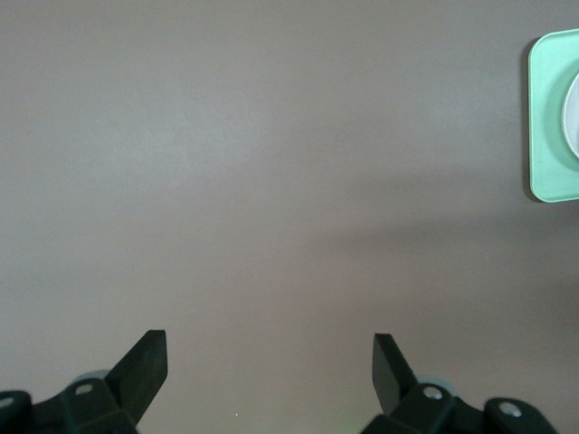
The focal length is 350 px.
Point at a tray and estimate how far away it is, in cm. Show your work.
Position in the image: (545, 126)
Edges: (553, 33), (553, 202)
Span in pixels = 202 - 33 = 169 px
Real span ≈ 26.5 cm
Depth = focal length · real span / span in pixels = 350 · 26.5 / 169 = 54.9 cm
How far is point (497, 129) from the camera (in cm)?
56.6
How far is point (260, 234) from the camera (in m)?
0.59
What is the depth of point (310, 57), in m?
0.55
